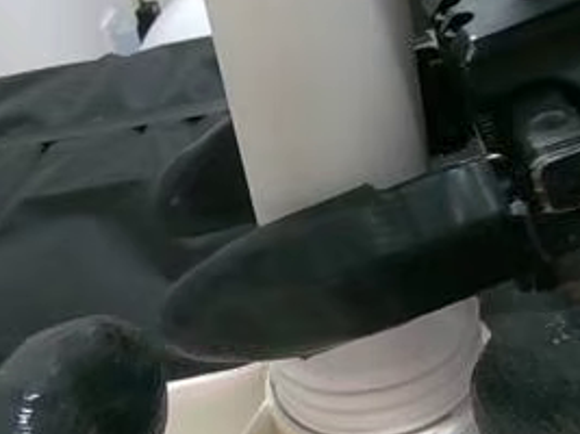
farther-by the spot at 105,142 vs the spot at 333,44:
0.27 m.
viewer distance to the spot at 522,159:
0.16 m.
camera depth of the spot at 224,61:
0.17 m.
